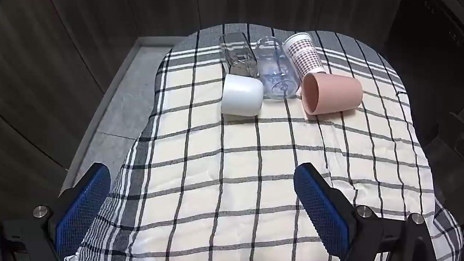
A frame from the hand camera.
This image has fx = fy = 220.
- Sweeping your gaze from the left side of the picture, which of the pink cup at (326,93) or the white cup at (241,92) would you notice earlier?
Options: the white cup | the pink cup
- the white cup
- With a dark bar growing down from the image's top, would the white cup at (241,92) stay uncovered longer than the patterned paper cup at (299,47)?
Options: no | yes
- yes
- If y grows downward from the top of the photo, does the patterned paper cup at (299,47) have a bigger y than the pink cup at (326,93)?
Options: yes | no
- no
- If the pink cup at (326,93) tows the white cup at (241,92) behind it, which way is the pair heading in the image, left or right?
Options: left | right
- right
